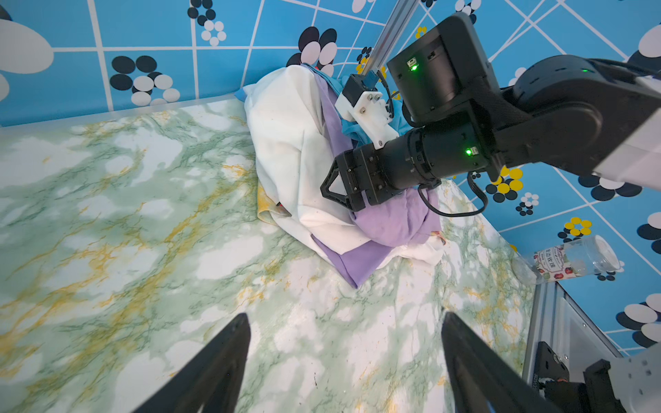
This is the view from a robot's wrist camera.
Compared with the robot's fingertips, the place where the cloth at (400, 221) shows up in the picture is higher.
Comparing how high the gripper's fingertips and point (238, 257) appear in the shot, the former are lower.
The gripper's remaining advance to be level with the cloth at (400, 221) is 22 centimeters.
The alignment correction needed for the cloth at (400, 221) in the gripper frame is 8 centimeters to the right and 10 centimeters down.
